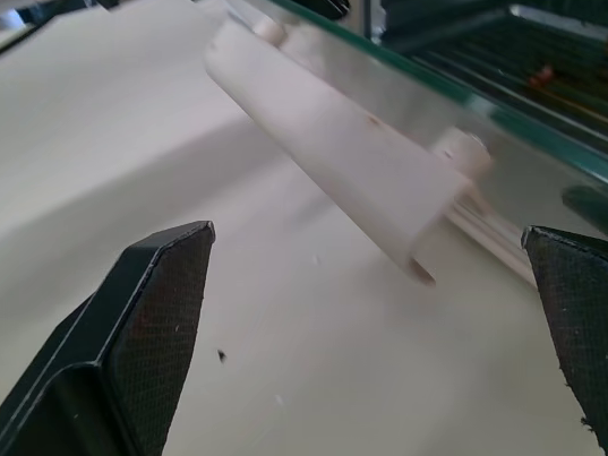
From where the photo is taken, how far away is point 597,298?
0.08 metres

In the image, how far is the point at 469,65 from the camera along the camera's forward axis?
304 mm

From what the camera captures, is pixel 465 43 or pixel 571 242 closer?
pixel 571 242

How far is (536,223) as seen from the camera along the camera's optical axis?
0.368 ft

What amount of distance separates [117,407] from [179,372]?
0.063ft

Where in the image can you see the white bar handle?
(333,158)

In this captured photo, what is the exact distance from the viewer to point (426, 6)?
301 millimetres

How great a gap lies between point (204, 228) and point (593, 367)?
78 millimetres

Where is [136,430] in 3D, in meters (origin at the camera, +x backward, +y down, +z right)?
(-0.065, 0.029, -0.024)

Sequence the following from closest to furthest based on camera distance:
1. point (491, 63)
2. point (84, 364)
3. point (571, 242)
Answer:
1. point (84, 364)
2. point (571, 242)
3. point (491, 63)

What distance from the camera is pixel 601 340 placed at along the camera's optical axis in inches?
2.92

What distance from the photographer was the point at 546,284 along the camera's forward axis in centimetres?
9.3

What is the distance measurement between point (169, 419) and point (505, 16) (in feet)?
1.22

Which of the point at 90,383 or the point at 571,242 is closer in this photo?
the point at 90,383

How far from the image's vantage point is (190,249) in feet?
0.29

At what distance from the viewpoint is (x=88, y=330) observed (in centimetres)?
6.2

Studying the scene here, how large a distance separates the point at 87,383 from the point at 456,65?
1.022ft

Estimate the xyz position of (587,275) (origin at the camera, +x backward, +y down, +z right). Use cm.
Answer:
(-7.9, 0.8, 5.0)
